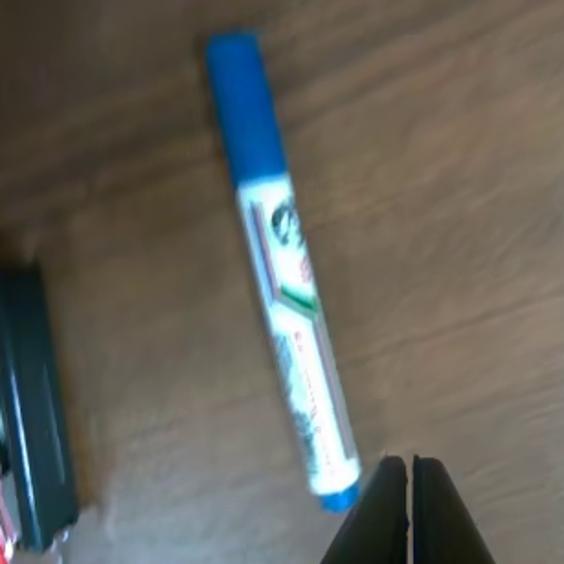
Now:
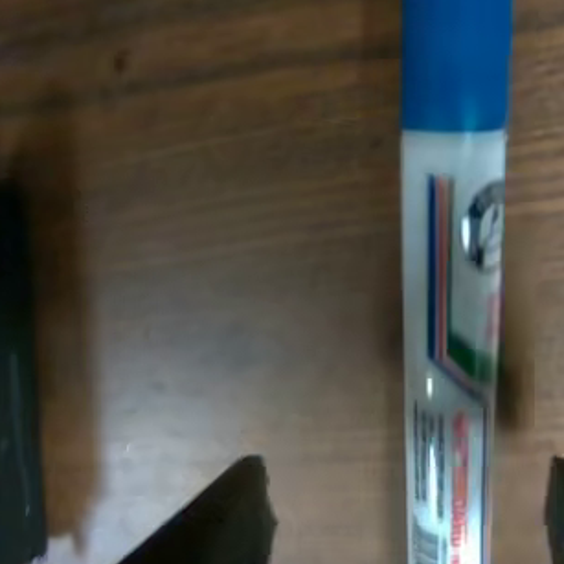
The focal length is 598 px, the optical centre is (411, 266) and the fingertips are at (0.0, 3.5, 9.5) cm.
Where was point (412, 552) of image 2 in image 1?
[299, 435]
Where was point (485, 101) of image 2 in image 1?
[270, 158]
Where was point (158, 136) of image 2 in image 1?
[116, 223]
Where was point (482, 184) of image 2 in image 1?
[277, 202]
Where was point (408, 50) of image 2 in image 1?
[228, 141]
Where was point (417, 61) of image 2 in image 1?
[234, 146]
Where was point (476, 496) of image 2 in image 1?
[317, 362]
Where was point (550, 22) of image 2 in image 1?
[303, 124]
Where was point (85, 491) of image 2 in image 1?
[101, 467]
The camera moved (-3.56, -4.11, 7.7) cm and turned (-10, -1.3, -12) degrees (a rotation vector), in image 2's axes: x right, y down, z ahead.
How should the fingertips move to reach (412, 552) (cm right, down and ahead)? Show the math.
Match in image 1: (299, 435)
Lens distortion: small
Corrected for the turn = (299, 435) rotated by (10, 1.3, 12) degrees = (295, 302)
Disparity in y = 302 - 552 = -250 px
Pixels from centre = 302 - 266 = 36 px
Depth = (focal length * move down - pixels from centre * move ahead) / disparity = (598 * (-4.11) - 36 * 7.7) / (-250) = (-2457.78 - 277.2) / (-250) = -2734.98 / (-250) = 10.9 cm
Right of the camera = (x - centre x) * depth / focal length = (412 - 411) * 10.9 / 598 = 0.0 cm
Down from the camera = (y - centre y) * depth / focal length = (552 - 266) * 10.9 / 598 = 5.2 cm
From the fingertips = (right, down, depth) - fingertips = (0.0, 5.2, 10.9) - (0.0, 3.5, 9.5) = (0.0, 1.7, 1.4) cm
Is that point where the fingertips would close? no
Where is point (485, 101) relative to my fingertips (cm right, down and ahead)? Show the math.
Match in image 1: (270, 158)
Lens distortion: small
Corrected for the turn = (270, 158) rotated by (10, 1.3, 12) degrees = (315, 20)
Disparity in x = 315 - 485 = -170 px
Pixels from centre = 315 - 411 = -96 px
Depth = (focal length * move right - pixels from centre * move ahead) / disparity = (598 * (-3.56) - (-96) * 7.7) / (-170) = (-2128.88 - (-739.2)) / (-170) = -1389.68 / (-170) = 8.2 cm
Right of the camera = (x - centre x) * depth / focal length = (485 - 411) * 8.2 / 598 = 1.0 cm
Down from the camera = (y - centre y) * depth / focal length = (101 - 266) * 8.2 / 598 = -2.3 cm
From the fingertips = (right, down, depth) - fingertips = (1.0, -2.3, 8.2) - (0.0, 3.5, 9.5) = (1.0, -5.8, -1.3) cm
Is that point where the fingertips would close? no
